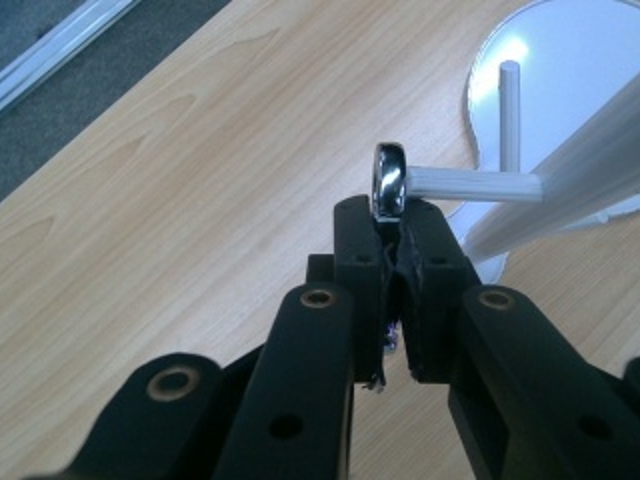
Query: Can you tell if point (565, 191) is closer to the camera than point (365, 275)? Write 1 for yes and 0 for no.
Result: 0
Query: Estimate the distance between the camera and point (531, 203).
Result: 12.3 centimeters.
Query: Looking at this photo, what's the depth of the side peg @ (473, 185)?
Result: 10.2 centimeters.
